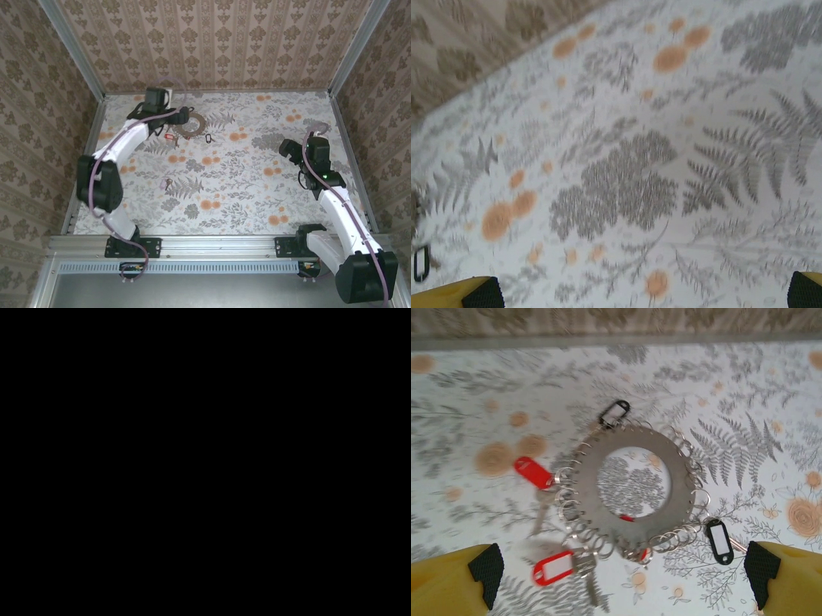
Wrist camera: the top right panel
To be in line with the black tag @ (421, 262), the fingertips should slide 28 cm left.
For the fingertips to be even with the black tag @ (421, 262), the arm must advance 22 cm.
